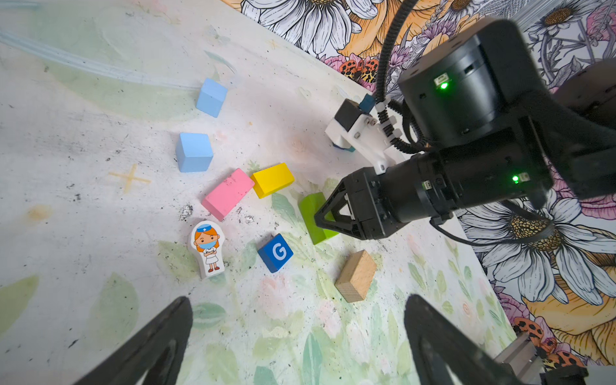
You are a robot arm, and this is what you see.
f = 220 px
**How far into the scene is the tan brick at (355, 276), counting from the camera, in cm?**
28.9 cm

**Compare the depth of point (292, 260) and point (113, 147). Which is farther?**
point (292, 260)

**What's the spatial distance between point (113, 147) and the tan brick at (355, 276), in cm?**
30.3 cm

